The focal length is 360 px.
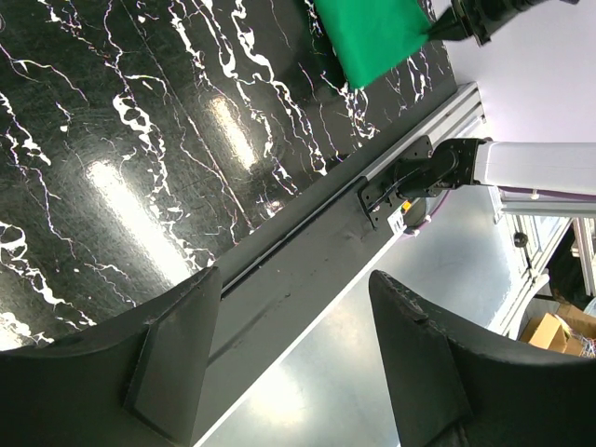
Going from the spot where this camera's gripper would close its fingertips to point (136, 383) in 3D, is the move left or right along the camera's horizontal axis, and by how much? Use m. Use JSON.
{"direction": "left", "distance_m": 0.031}

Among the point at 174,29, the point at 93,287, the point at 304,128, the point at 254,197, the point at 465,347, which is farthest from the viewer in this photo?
the point at 304,128

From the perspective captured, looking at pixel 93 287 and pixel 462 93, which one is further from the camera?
pixel 462 93

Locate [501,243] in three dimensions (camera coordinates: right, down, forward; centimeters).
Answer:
(47.8, 3.9, 85.3)

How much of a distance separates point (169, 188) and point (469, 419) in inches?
14.90

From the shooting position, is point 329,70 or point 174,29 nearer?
point 174,29

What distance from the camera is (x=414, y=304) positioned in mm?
101

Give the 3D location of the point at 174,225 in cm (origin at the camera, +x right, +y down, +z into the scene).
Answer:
(-13.7, -0.1, 39.9)

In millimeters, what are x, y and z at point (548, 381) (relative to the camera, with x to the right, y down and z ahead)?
(32, 20, 46)

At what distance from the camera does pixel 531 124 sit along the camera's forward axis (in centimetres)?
72.2

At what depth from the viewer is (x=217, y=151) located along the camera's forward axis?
0.423m

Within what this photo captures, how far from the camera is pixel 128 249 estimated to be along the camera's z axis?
1.222 feet

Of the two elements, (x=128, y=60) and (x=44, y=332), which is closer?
(x=44, y=332)

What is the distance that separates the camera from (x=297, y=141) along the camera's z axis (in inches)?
19.26

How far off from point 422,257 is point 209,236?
416 millimetres

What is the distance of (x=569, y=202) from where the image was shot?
75.0 centimetres

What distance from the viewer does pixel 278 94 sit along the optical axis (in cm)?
46.6

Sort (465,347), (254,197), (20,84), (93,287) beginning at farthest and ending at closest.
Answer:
(254,197), (93,287), (20,84), (465,347)

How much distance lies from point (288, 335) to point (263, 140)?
26.3 centimetres

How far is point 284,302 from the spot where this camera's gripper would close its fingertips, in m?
0.351

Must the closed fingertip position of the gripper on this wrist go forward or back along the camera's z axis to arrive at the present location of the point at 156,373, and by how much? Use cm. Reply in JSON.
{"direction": "back", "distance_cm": 6.6}

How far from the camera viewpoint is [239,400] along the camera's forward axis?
45.9 cm

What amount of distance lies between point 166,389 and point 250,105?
1.321ft

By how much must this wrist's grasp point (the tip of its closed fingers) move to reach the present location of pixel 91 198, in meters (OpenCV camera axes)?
(-0.200, -0.047, 0.200)

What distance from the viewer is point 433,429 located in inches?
3.09

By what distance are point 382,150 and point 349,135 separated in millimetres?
82

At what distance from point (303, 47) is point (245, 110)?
5.09 inches
